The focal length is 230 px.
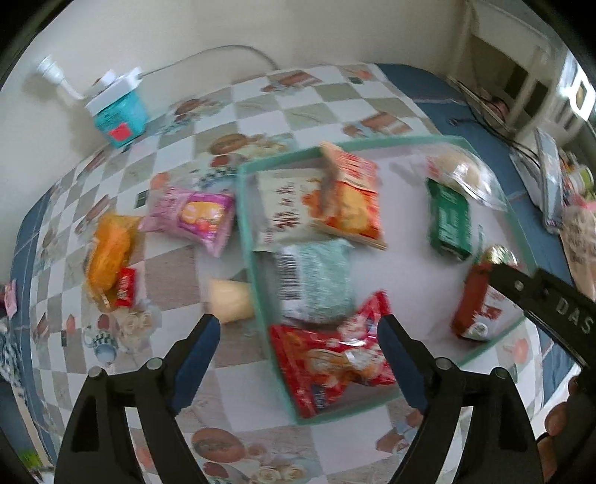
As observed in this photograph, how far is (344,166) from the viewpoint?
0.189 m

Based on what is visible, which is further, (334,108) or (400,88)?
(400,88)

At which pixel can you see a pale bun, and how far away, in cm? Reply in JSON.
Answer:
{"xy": [229, 302], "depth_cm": 16.5}

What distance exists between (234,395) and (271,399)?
1.28 inches

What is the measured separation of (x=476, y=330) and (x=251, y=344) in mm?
193

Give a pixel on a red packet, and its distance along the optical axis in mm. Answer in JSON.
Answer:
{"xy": [328, 361], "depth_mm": 130}

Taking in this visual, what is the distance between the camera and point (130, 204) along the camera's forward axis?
24.7cm

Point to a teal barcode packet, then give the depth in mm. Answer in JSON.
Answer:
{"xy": [317, 283], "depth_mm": 163}

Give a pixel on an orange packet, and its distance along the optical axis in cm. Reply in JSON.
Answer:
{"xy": [108, 257], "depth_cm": 18.5}

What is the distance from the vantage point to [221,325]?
0.188 metres

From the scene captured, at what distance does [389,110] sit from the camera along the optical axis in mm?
278

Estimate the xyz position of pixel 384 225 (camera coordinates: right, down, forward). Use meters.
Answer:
(0.085, -0.029, 0.209)

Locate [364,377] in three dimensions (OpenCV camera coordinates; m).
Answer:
(0.045, 0.081, 0.132)

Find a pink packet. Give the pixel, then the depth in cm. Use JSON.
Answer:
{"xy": [194, 216], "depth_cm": 18.7}

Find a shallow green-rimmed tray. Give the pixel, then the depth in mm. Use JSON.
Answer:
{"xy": [244, 209], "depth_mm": 199}

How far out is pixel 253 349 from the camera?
0.588ft

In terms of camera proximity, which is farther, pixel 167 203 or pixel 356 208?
pixel 167 203

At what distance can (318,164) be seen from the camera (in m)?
0.219

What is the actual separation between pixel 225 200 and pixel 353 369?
0.175 m

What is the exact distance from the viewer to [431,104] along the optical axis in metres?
0.289

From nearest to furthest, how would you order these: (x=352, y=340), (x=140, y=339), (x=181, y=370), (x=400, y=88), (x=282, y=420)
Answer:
1. (x=181, y=370)
2. (x=352, y=340)
3. (x=282, y=420)
4. (x=140, y=339)
5. (x=400, y=88)

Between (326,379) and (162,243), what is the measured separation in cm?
21.1

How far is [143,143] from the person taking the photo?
0.298 m
